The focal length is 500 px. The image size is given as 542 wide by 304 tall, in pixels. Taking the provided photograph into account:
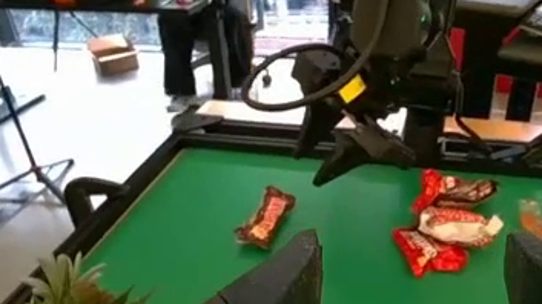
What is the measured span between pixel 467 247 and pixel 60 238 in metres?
1.836

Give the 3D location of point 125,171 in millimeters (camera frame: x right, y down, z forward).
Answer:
(-652, 92, 2409)

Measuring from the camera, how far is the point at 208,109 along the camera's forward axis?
888mm

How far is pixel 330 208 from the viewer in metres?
0.612

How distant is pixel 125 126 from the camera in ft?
9.233

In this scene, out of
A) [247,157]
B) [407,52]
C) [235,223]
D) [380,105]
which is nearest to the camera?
[407,52]

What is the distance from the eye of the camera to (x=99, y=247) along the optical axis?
1.936 ft

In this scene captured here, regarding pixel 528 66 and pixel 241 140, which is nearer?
pixel 241 140

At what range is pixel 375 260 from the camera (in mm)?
523

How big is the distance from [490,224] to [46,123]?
2819mm

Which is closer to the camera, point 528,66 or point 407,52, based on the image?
point 407,52

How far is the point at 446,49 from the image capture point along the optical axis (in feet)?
1.994

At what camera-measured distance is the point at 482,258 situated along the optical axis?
50.7 cm

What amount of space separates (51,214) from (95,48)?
5.409 ft

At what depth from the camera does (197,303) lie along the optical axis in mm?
499

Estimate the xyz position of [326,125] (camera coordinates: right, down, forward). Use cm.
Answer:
(6.3, -2.9, 55.0)

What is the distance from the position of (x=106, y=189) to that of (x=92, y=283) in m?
0.273

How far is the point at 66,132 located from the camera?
281.0 cm

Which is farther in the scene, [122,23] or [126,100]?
[122,23]

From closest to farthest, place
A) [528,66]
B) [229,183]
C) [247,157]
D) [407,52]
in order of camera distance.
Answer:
[407,52]
[229,183]
[247,157]
[528,66]

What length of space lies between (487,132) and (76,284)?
608mm

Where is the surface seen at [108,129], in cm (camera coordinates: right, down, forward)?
(-83.7, -11.3, 279.3)

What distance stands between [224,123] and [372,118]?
1.215 feet
